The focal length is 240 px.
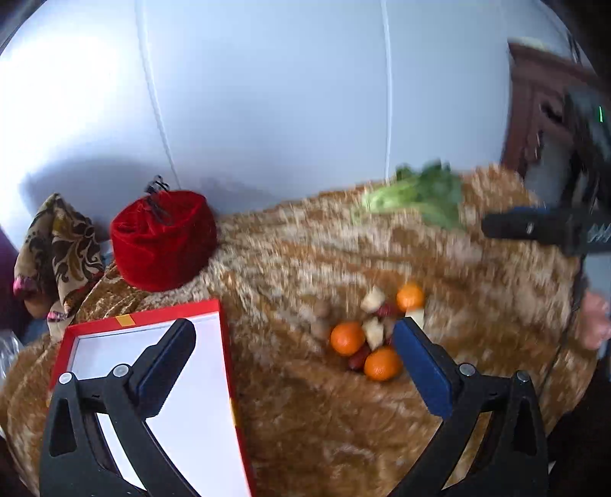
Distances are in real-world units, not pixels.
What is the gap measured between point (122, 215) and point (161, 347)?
325 mm

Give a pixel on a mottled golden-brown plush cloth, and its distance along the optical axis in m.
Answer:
[306, 421], 0.168 m

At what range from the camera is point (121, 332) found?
0.780 ft

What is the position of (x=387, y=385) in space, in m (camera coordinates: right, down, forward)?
(0.086, 0.123, 0.177)

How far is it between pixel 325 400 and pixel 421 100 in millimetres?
493

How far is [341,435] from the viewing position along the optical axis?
15.4 cm

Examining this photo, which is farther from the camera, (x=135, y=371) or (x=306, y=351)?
(x=306, y=351)

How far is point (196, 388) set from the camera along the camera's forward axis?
0.631ft

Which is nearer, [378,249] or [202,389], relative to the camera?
[202,389]

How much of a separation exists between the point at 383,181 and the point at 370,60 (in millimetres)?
241

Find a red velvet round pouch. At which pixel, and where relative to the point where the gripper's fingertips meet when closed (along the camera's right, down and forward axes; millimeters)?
[162, 239], offset (-165, -49, 134)

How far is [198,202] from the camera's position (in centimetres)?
31.5

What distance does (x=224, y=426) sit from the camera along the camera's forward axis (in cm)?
16.2

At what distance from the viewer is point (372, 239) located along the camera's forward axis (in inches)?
12.98

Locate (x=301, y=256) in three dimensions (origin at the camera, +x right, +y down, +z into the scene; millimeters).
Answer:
(10, 8, 314)

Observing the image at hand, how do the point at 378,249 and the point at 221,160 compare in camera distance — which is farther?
the point at 221,160

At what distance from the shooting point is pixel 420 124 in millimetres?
362

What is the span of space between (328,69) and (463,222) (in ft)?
1.105

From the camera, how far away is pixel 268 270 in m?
0.305
